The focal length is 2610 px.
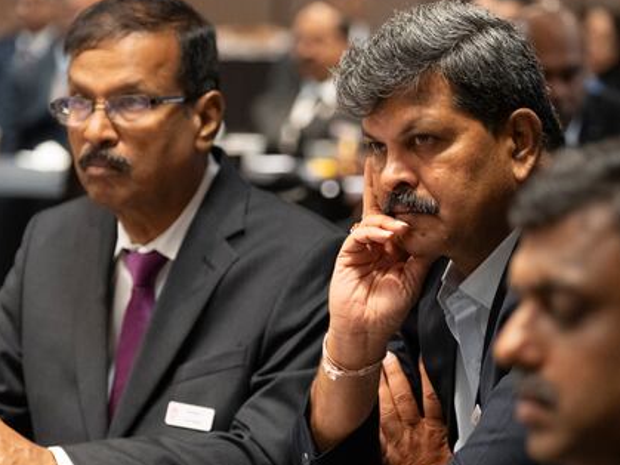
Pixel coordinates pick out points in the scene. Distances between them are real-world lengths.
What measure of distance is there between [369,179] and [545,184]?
1909 millimetres

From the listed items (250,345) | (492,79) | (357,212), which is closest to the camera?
(492,79)

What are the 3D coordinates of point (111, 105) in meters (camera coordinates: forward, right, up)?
(5.27, -0.40, 0.26)

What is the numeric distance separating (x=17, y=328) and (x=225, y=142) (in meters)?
9.26

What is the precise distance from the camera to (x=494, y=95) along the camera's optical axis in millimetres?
4125

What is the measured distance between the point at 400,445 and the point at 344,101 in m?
0.59

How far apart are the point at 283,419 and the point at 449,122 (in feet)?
2.83

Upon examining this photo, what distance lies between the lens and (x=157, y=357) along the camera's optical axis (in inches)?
195

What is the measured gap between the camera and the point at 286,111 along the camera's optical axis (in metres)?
15.6

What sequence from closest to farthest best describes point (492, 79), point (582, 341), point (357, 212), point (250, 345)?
point (582, 341) → point (492, 79) → point (250, 345) → point (357, 212)

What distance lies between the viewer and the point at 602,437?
240 cm

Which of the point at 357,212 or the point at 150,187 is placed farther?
the point at 357,212

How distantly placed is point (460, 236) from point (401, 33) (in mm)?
342

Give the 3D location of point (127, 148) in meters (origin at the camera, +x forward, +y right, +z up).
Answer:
(5.27, -0.37, 0.17)

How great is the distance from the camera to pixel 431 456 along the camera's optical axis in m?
4.30

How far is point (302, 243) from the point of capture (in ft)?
16.9

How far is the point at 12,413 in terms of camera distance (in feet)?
17.4

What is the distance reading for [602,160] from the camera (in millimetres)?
2472

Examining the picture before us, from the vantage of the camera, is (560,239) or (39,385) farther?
(39,385)

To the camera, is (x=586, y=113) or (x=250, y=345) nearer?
(x=250, y=345)

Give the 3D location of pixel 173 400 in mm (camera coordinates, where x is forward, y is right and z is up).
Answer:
(4904, -256, -316)

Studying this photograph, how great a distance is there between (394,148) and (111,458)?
0.78 m

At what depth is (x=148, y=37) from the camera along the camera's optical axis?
5.27 metres
